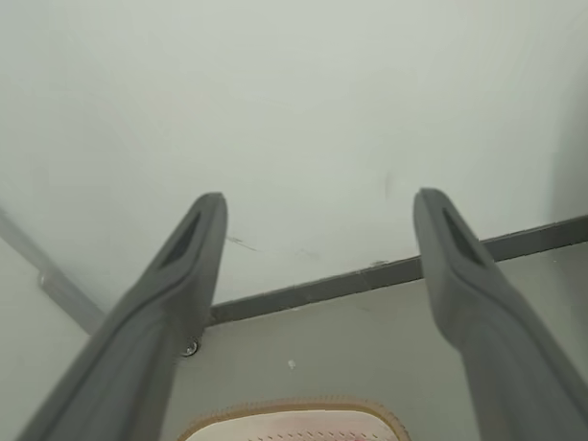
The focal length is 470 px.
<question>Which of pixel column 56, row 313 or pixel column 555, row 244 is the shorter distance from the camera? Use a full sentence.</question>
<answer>Measured from the camera, the closer of pixel column 56, row 313 and pixel column 555, row 244 is pixel column 555, row 244.</answer>
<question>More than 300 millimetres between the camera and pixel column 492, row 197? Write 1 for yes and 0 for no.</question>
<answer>1</answer>
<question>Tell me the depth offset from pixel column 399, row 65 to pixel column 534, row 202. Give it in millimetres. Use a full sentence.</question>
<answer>The offset in depth of pixel column 534, row 202 relative to pixel column 399, row 65 is 99 millimetres.</answer>
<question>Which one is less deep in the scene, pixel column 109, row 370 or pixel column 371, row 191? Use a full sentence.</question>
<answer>When pixel column 109, row 370 and pixel column 371, row 191 are compared by distance to the camera, the closer is pixel column 109, row 370.</answer>
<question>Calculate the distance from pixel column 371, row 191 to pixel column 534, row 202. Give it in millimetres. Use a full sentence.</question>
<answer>The Euclidean distance from pixel column 371, row 191 to pixel column 534, row 202 measures 211 millimetres.</answer>
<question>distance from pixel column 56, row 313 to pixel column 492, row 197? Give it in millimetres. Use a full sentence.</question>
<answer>Measured in 3D, the distance from pixel column 56, row 313 to pixel column 492, row 197 is 722 millimetres.</answer>
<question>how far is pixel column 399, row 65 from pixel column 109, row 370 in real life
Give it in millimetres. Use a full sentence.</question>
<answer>The 3D distance between pixel column 109, row 370 and pixel column 399, row 65 comes to 510 millimetres.</answer>
